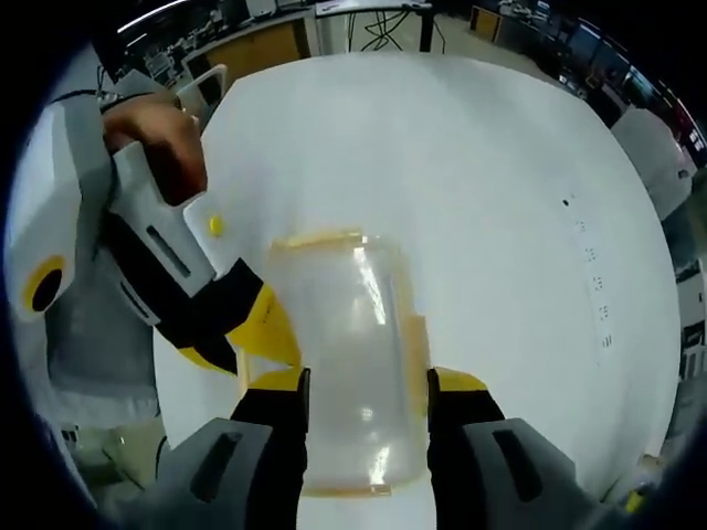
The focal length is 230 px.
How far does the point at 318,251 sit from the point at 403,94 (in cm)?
31.2

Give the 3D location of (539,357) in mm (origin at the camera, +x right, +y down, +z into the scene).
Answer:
(186, 93, 180)

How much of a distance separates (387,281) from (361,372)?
0.087m

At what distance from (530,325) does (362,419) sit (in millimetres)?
190

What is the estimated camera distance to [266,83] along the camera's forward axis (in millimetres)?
360

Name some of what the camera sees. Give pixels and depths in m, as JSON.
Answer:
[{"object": "white table", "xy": [497, 199], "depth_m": 0.238}]

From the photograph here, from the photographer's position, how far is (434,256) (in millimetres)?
219

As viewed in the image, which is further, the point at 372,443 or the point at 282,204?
the point at 282,204

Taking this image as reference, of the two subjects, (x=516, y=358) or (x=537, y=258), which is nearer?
(x=516, y=358)

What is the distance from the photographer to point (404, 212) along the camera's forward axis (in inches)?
9.24

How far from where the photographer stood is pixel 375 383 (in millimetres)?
186

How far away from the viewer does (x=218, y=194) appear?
0.259m

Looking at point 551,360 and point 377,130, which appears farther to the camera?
point 377,130

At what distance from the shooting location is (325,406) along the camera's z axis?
0.180 meters

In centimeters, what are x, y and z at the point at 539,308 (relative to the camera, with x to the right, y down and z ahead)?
(19.1, 4.3, 19.6)

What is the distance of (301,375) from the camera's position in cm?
9.2

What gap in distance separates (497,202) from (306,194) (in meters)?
0.223

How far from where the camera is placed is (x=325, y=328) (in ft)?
0.675
